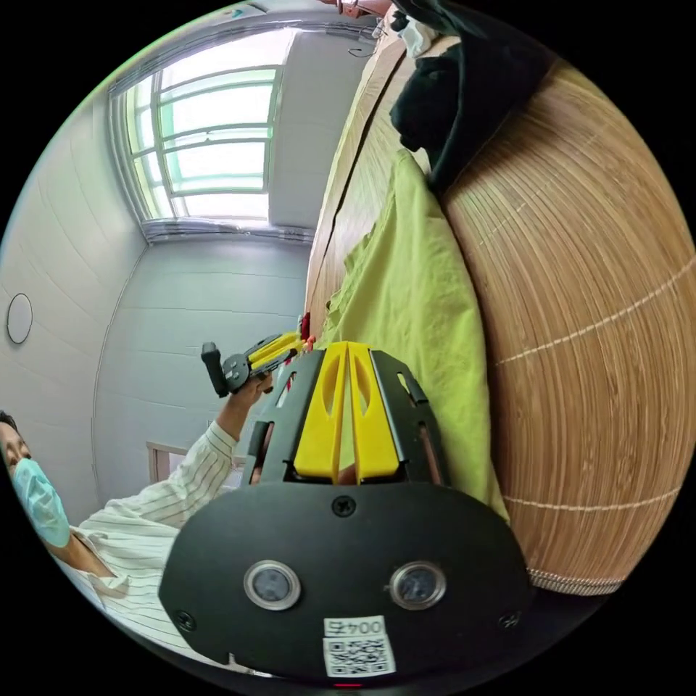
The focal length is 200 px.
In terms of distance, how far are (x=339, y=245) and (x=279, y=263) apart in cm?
191.3

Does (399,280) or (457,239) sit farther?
(399,280)

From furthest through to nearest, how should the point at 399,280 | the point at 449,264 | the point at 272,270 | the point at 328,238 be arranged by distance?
the point at 272,270 > the point at 328,238 > the point at 399,280 > the point at 449,264

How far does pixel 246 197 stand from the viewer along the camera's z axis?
1.624m

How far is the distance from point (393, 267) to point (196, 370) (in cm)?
201.5

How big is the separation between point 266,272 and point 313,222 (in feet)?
2.555

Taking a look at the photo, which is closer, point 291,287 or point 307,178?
point 307,178

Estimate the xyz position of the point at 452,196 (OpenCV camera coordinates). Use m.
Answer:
(0.072, -0.113, 0.108)

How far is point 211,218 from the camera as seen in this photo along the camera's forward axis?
172.6 centimetres

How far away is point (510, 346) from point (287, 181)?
7.387 feet

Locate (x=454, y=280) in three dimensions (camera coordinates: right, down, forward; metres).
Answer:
(0.056, -0.040, 0.097)

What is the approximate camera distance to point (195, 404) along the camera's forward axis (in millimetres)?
1475

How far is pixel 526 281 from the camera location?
0.225ft

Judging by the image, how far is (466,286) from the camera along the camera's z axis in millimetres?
93

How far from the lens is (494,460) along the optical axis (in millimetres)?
78

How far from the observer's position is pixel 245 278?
1.921 meters

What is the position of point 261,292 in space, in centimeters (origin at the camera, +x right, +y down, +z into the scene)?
(-94.5, -65.3, 195.5)

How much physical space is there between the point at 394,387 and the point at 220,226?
2674 millimetres

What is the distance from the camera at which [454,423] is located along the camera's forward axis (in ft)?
0.279

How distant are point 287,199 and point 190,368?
1.915 metres

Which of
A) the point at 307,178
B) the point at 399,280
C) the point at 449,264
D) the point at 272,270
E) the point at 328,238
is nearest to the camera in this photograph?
the point at 449,264

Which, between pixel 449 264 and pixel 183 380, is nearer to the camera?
pixel 449 264

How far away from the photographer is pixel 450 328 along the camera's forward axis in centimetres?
9.5
